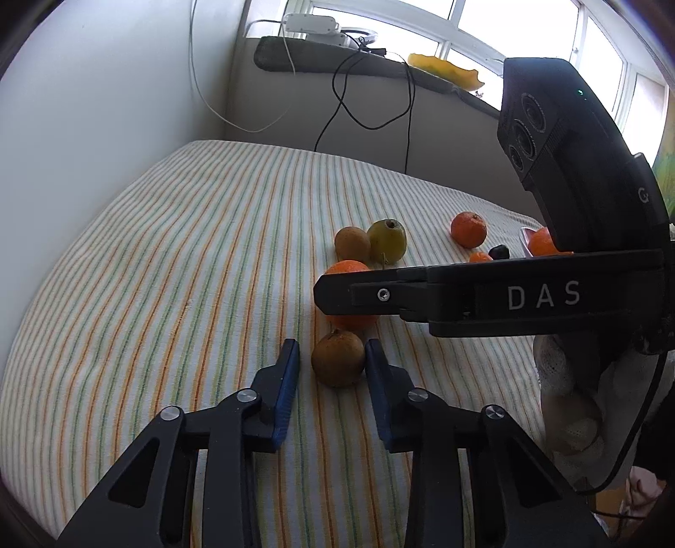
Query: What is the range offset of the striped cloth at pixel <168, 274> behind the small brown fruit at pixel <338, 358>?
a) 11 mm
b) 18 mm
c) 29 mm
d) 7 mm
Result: c
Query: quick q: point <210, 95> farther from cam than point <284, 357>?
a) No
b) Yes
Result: b
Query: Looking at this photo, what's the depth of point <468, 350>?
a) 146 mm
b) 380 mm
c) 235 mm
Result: a
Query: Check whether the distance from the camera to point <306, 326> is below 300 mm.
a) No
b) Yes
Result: b
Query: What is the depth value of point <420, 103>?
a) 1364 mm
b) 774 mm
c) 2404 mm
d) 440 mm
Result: d
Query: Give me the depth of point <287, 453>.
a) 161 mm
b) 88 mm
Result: b
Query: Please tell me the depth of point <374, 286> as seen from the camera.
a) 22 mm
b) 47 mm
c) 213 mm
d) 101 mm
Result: d
